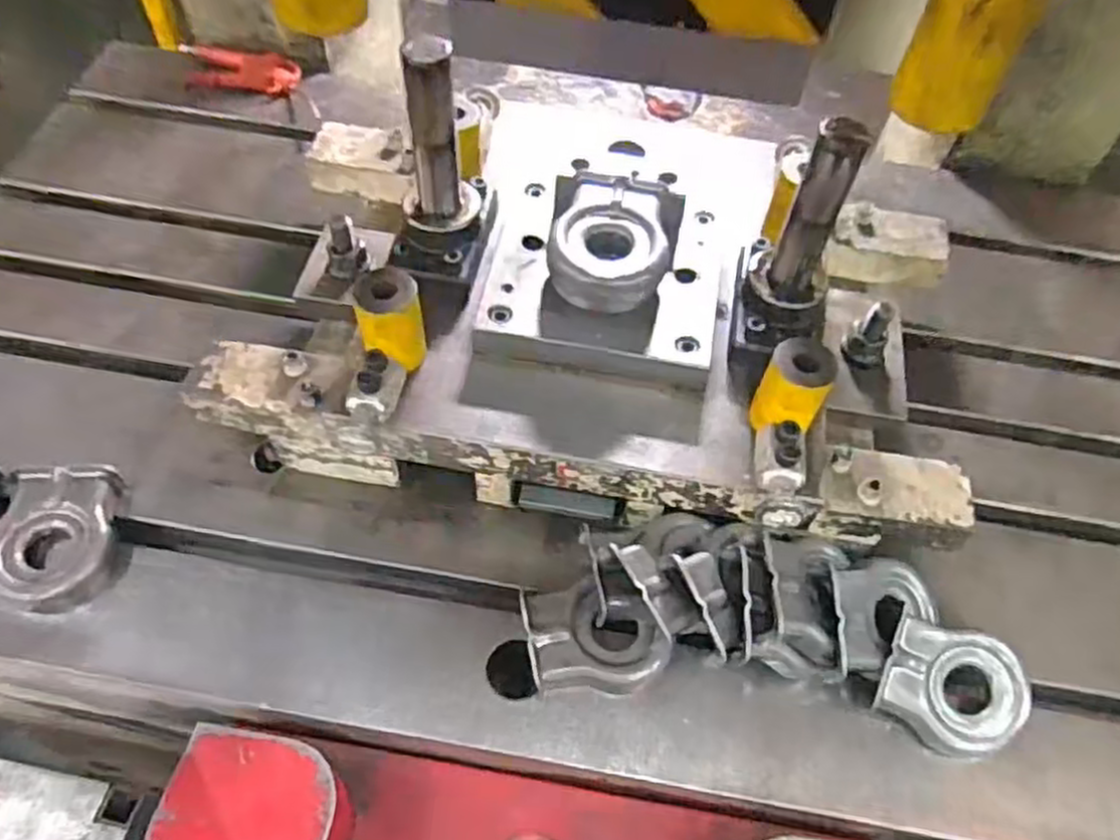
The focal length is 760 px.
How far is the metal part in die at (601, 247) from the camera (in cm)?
66.3
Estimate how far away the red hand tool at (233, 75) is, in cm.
97.5
